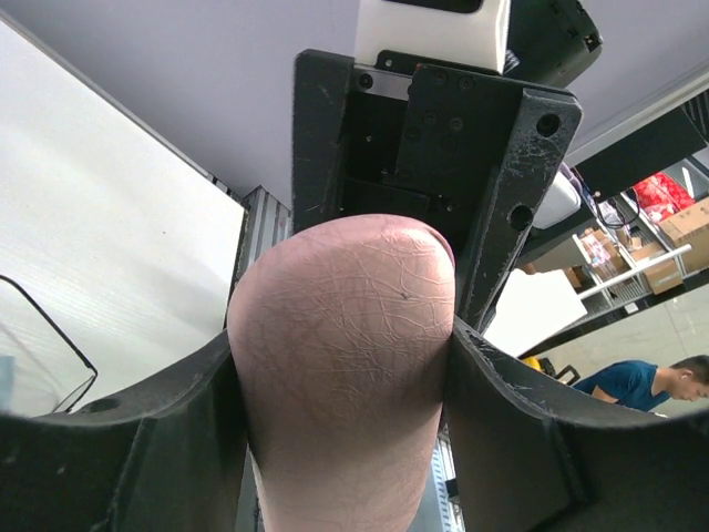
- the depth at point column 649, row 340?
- 383.4 centimetres
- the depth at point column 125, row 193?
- 52.3 centimetres
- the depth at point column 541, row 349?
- 423.0 centimetres
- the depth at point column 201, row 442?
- 8.5 centimetres
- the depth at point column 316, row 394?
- 10.1 centimetres
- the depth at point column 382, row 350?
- 10.2 centimetres
